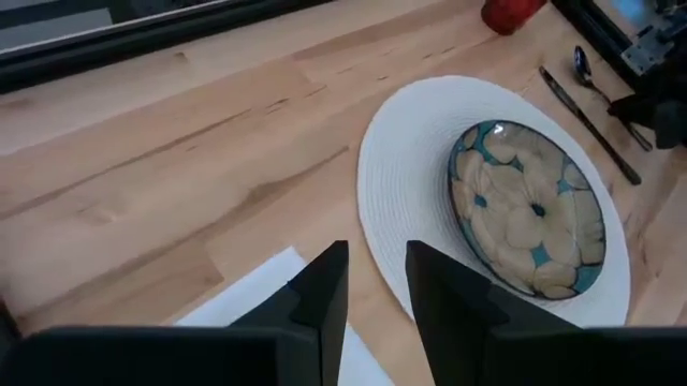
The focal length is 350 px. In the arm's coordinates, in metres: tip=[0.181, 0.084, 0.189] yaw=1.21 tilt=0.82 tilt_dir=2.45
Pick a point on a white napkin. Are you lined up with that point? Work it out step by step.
White napkin: pixel (244, 293)
Going straight down, the gripper lands at: (277, 312)
Gap right in the image ≈ -0.029 m
Gap up in the image ≈ 0.014 m
Image right, in the arm's axes = (cos(yaw), sin(yaw)) = (cos(1.21), sin(1.21)) = (0.353, 0.936)
Image up, in the arm's axes = (-sin(yaw), cos(yaw)) = (-0.936, 0.353)
Move = gap right × image right + gap up × image up = -0.029 × (0.353, 0.936) + 0.014 × (-0.936, 0.353) = (-0.023, -0.022) m
New position = tip + move = (0.181, 0.084) + (-0.023, -0.022) = (0.158, 0.062) m
Length of the move = √((-0.023)² + (-0.022)²) = 0.032 m
Lined up (within 0.02 m)? 0.032 ≥ 0.02, so no
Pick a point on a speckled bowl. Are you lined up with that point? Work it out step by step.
Speckled bowl: pixel (523, 198)
Going straight down, the gripper lands at: (277, 312)
Gap right in the image ≈ 0.280 m
Gap up in the image ≈ 0.137 m
Image right, in the arm's axes = (cos(yaw), sin(yaw)) = (cos(1.21), sin(1.21)) = (0.353, 0.936)
Image up, in the arm's axes = (-sin(yaw), cos(yaw)) = (-0.936, 0.353)
Move = gap right × image right + gap up × image up = 0.280 × (0.353, 0.936) + 0.137 × (-0.936, 0.353) = (-0.029, 0.310) m
New position = tip + move = (0.181, 0.084) + (-0.029, 0.310) = (0.152, 0.394) m
Length of the move = √((-0.029)² + 0.310²) = 0.311 m
Lined up (within 0.02 m)? 0.311 ≥ 0.02, so no
